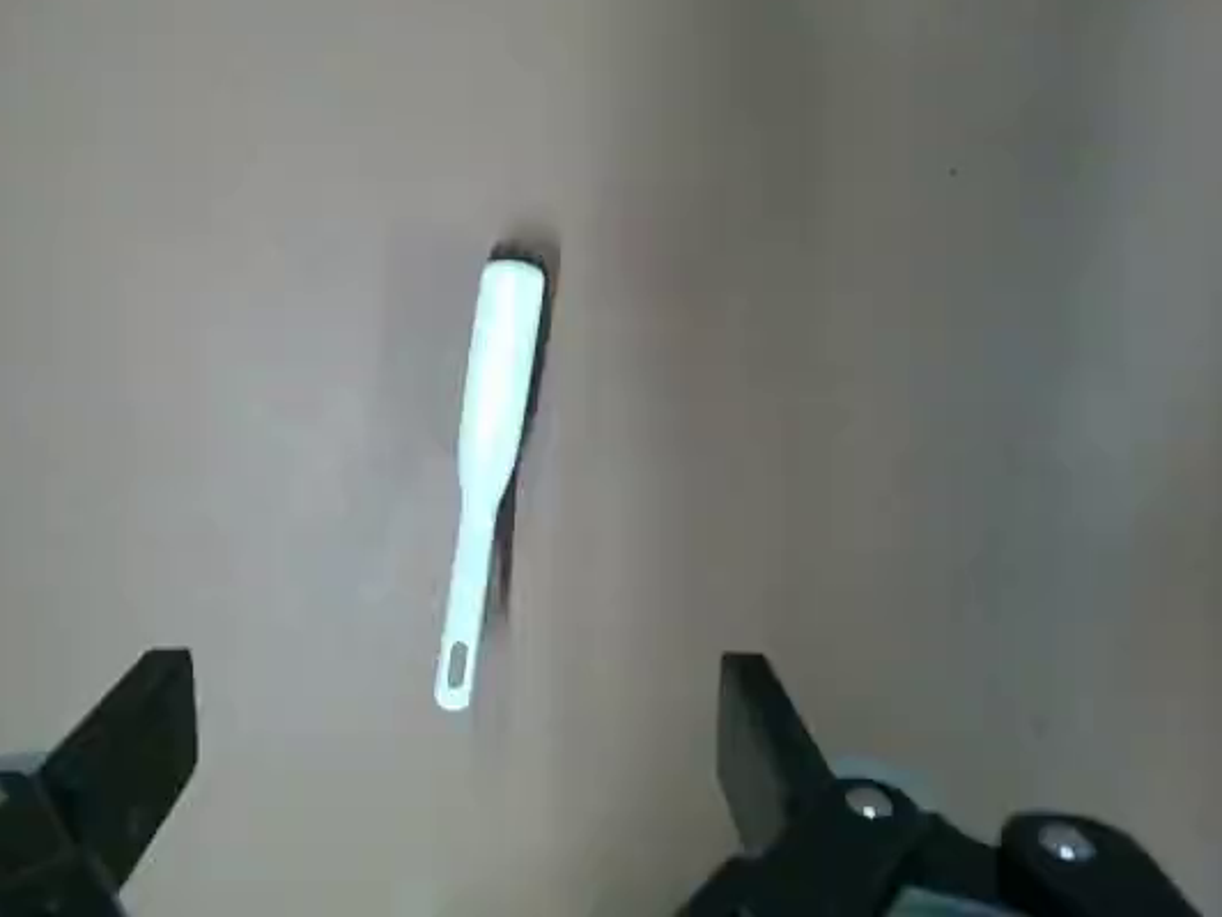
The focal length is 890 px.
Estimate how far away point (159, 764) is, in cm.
12.9
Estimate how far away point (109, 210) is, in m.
0.59
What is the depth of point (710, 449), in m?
0.60
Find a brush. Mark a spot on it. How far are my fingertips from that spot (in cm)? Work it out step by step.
Where the fingertips would meet: at (462, 667), depth ≈ 15.6 cm
Brush: at (488, 435), depth ≈ 55.8 cm
Ahead = object depth - fingertip depth = 55.8 - 15.6 = 40.2 cm
Right of the fingertips ≈ -0.5 cm
Down from the fingertips ≈ -1.5 cm
Distance = sqrt(ahead^2 + right^2 + down^2) = sqrt(40.2^2 + (-0.5)^2 + (-1.5)^2) = 40.2 cm
